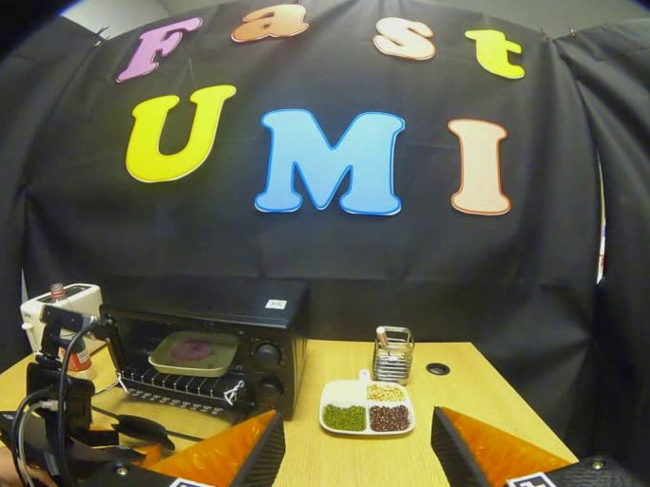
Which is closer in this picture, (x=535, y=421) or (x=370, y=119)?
(x=535, y=421)

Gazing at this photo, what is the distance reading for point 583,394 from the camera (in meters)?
0.564

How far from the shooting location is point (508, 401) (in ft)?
1.383

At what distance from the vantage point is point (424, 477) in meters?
0.264

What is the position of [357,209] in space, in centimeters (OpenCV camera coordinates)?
(7.4, -9.0, 69.5)

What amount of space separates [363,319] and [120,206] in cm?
76.6

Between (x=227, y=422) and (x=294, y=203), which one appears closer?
(x=227, y=422)

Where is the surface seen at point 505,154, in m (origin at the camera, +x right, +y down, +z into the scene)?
(0.465, -0.292, 0.683)

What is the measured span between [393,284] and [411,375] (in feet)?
0.813

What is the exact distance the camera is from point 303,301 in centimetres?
51.6

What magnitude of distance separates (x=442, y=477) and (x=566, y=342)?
66.8cm

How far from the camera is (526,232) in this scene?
26.81 inches

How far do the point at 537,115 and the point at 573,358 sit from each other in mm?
845

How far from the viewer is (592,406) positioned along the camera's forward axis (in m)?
0.511

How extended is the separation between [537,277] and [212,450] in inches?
33.38

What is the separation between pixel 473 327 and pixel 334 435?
50.3cm

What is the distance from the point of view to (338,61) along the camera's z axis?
705 millimetres

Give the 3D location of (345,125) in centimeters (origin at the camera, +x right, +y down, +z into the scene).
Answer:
(4.3, -33.2, 70.2)

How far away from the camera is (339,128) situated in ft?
2.303

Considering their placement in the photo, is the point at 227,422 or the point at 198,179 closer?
the point at 227,422

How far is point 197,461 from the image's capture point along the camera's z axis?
78mm
